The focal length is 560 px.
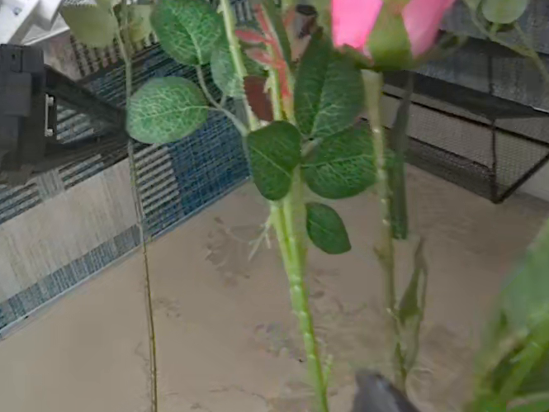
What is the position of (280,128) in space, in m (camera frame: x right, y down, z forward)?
(0.001, -0.030, 0.230)

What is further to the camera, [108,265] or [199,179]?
[199,179]

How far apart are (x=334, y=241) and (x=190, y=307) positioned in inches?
19.38

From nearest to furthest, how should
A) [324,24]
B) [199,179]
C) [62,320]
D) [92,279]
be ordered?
1. [324,24]
2. [62,320]
3. [92,279]
4. [199,179]

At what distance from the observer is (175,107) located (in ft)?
0.796

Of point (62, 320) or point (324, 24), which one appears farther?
point (62, 320)

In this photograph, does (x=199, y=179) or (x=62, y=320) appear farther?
(x=199, y=179)

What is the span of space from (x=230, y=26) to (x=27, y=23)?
181mm

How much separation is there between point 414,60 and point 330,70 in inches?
1.45

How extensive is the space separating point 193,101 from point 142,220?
69.4cm

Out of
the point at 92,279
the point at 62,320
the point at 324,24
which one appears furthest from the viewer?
the point at 92,279

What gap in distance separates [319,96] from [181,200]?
726 mm

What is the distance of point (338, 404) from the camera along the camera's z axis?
61.7 cm

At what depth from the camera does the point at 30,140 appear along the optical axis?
338 mm

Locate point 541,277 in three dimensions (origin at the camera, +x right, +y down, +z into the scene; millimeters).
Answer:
(84, 19, 216)

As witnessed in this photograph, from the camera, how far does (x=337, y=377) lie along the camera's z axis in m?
0.642

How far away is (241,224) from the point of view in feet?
2.805

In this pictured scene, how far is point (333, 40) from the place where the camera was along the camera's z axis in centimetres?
21.9

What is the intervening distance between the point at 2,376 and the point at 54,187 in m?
0.247

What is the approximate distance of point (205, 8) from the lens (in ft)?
0.867

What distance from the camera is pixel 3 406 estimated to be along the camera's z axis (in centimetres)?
64.8

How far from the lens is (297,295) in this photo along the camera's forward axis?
258 mm

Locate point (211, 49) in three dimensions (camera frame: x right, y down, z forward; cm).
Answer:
(-2.9, -6.9, 25.6)
